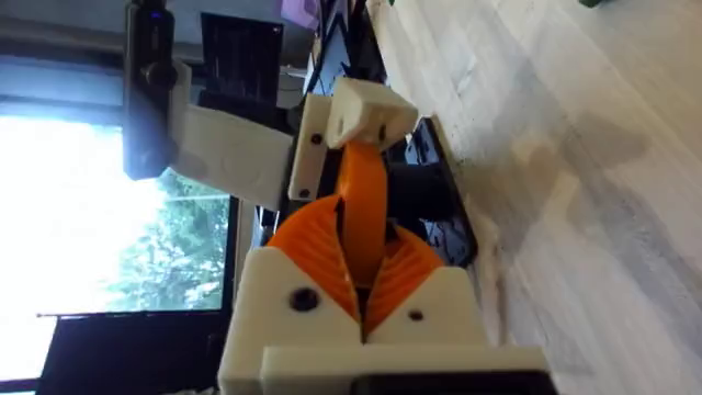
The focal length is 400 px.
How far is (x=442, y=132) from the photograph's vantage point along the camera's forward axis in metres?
0.475

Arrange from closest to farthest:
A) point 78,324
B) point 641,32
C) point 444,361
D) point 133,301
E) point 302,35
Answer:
point 444,361, point 641,32, point 78,324, point 302,35, point 133,301

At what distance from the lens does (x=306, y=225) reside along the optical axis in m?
0.175

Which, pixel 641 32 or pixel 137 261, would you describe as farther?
pixel 137 261

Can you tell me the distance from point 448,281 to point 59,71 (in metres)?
3.416

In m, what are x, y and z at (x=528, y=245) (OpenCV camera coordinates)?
(0.139, 0.043, 0.323)

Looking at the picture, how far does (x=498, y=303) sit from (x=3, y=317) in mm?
2852

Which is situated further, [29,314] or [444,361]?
[29,314]

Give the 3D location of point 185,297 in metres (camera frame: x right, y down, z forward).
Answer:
(-1.050, 0.659, 2.482)

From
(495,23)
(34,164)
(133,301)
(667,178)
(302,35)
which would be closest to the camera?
(667,178)

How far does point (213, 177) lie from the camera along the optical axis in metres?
0.297

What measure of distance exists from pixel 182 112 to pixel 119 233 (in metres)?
2.702

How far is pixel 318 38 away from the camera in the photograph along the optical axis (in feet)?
5.942

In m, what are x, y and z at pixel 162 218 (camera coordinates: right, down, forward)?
(-1.278, 0.182, 2.660)

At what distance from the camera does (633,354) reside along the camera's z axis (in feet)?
0.760

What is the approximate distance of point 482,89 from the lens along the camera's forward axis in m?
0.399

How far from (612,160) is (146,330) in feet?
6.029

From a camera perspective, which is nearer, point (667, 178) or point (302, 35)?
point (667, 178)

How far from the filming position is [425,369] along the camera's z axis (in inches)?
4.19

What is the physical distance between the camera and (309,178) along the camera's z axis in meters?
0.264

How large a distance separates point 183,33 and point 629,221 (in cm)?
310.9

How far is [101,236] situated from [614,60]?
2.929 metres

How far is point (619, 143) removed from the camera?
0.249 metres
